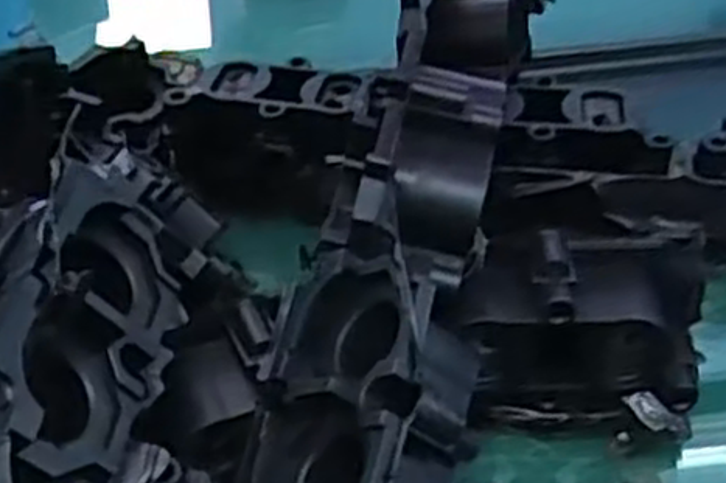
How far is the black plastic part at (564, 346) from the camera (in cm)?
37.6
